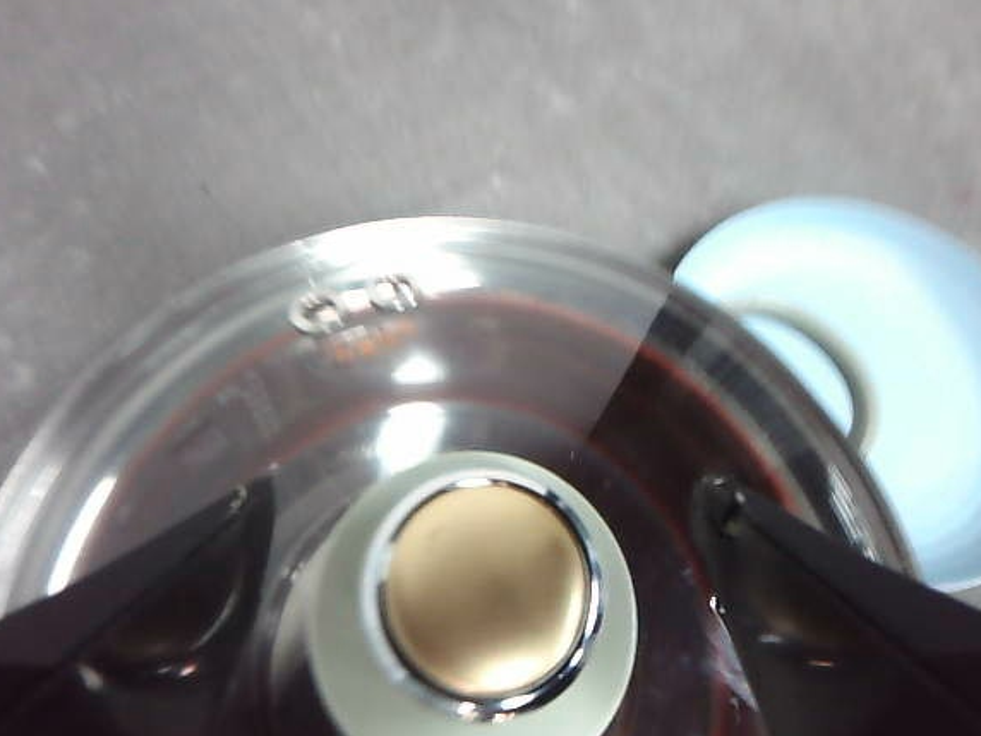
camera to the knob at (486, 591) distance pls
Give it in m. 0.151 m
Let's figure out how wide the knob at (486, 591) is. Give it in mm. 41 mm
